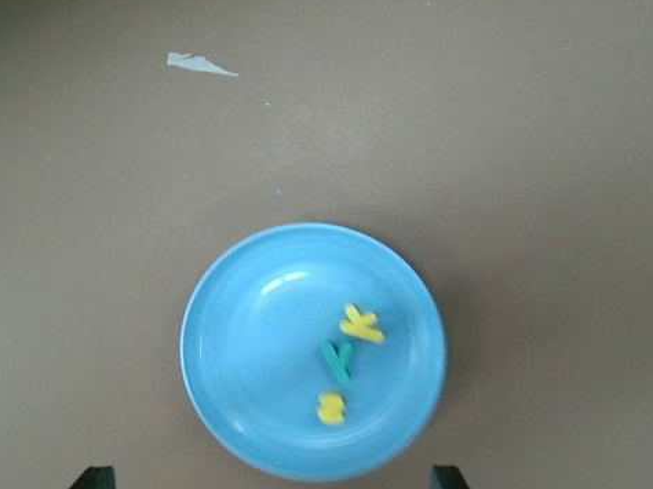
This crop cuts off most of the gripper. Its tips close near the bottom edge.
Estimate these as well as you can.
the small white scrap seen at (189, 62) lateral side vs the fingertips:
left
left/right shift for the blue plate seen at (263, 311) (inches; count right as positive):
-1.0
wrist cam up-down from the gripper axis to the small white scrap seen at (189, 62) (inches; count up as positive):
7.8
EE vertical move in image to aim at the blue plate:
up
